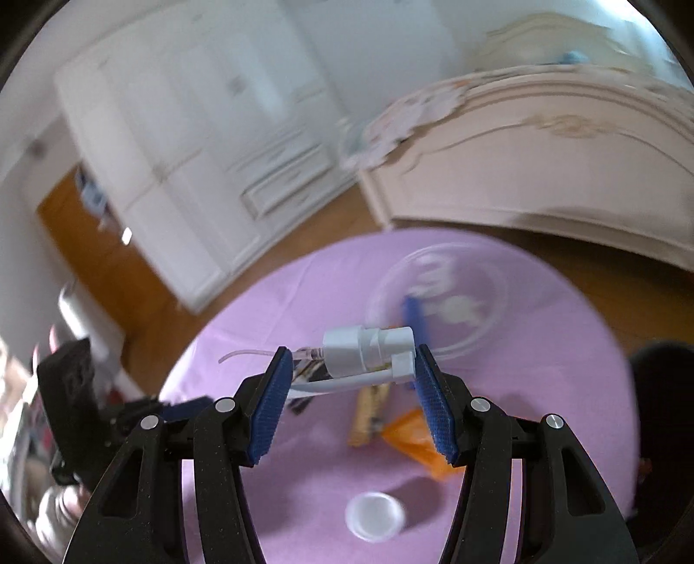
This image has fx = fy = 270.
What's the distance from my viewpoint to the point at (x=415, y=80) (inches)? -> 81.8
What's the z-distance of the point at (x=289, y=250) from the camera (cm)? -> 200.4
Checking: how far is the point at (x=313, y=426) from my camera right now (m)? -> 0.219
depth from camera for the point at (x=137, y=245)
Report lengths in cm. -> 151.6
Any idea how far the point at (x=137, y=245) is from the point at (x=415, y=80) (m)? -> 2.961
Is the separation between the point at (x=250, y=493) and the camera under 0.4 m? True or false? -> true
